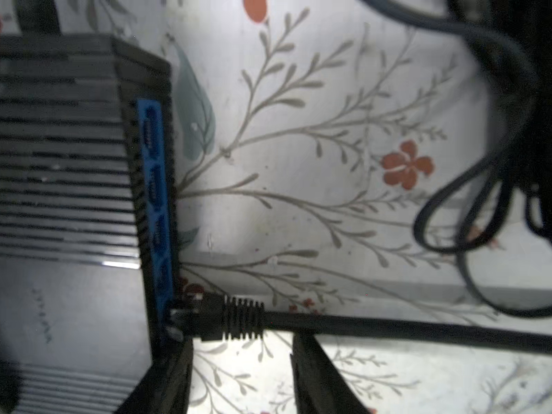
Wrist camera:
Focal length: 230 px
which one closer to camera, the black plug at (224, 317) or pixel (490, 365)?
The black plug at (224, 317).
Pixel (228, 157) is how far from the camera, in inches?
2.9 inches.
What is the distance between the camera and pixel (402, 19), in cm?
6.7 centimeters.
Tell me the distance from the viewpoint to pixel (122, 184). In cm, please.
5.1 centimeters.
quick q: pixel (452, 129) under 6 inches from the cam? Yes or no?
Yes.
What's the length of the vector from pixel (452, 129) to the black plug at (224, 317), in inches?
3.5 inches.
